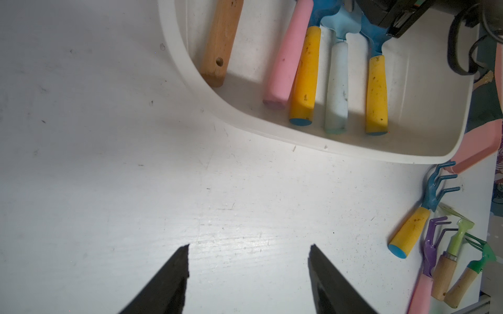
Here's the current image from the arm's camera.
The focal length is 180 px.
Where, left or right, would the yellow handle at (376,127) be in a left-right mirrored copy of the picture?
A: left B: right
A
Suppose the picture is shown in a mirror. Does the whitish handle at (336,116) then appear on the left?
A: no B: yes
B
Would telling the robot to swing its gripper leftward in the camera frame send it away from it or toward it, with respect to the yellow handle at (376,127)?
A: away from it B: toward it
A
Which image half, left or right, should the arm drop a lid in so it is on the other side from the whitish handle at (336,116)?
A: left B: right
A
